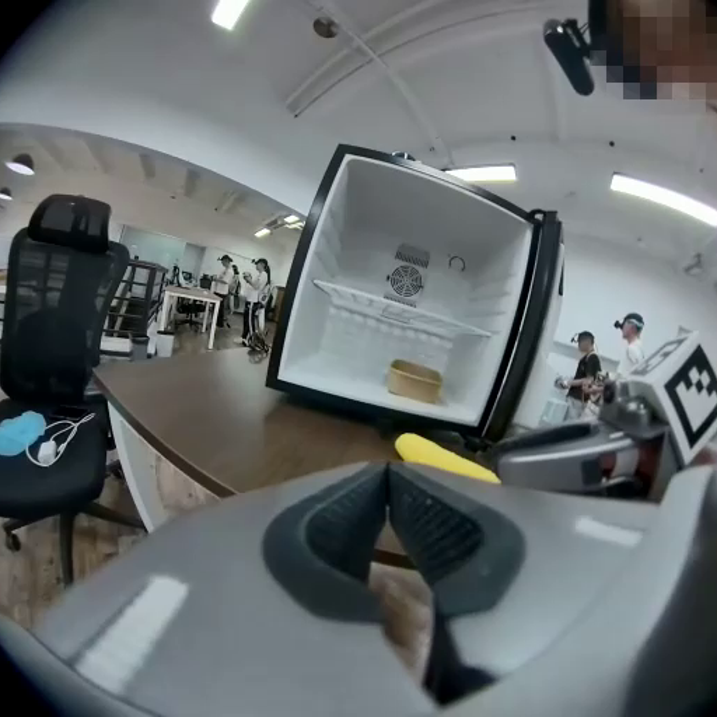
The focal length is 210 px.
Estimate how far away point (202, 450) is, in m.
0.188
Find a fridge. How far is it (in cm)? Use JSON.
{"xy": [415, 265], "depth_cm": 53.7}
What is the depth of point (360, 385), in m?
0.415
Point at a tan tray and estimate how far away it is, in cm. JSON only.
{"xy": [415, 381], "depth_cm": 39.8}
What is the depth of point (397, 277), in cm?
53.6
